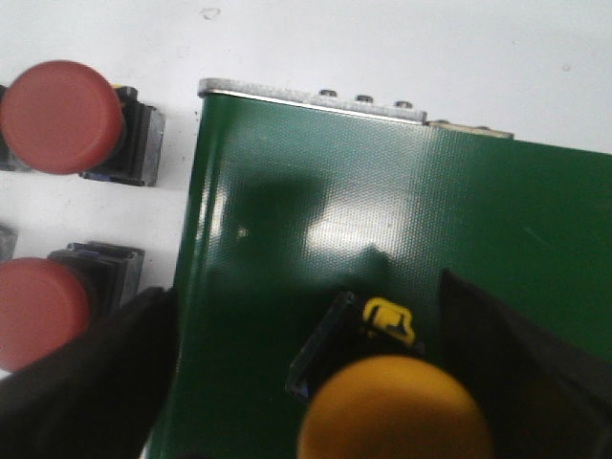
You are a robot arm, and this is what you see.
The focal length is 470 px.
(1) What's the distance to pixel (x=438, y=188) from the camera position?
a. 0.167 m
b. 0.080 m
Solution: a.
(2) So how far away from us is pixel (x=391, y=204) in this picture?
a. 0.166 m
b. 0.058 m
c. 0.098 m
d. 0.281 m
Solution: a.
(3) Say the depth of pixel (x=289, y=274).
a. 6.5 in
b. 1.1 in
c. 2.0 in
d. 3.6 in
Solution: a.
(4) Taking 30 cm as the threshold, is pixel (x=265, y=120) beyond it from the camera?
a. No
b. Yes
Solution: a.
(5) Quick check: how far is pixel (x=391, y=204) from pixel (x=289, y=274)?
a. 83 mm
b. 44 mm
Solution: b.
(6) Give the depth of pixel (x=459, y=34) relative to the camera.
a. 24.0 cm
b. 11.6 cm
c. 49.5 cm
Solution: a.
